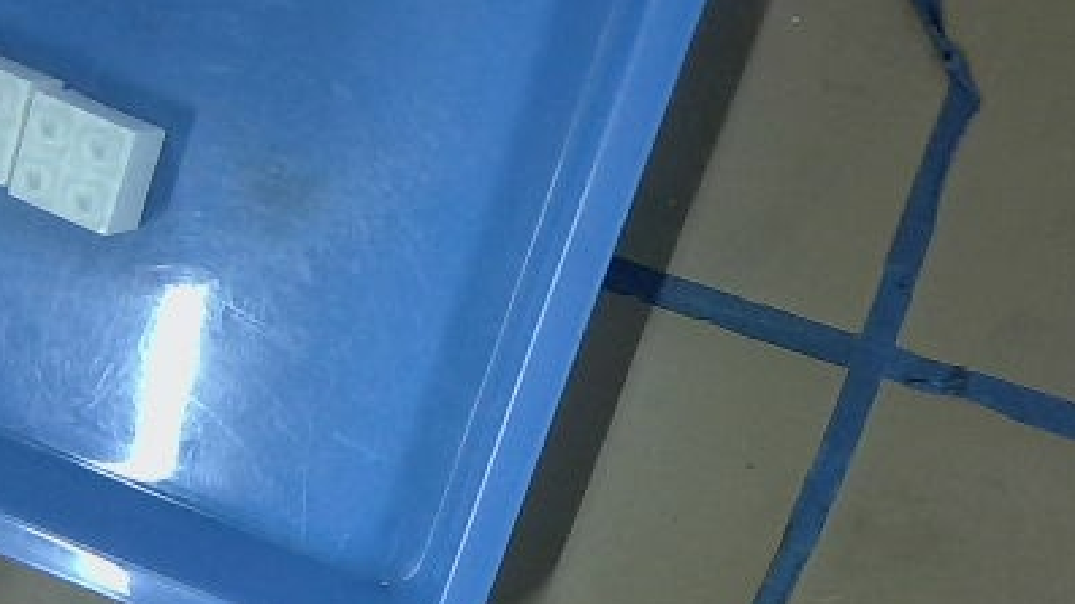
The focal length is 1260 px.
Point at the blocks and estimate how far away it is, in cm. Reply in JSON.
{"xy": [39, 139], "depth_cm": 36.1}
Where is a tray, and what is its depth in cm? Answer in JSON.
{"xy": [431, 274], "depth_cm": 37.4}
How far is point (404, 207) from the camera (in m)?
0.371
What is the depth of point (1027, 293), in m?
0.352
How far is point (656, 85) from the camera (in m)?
0.322
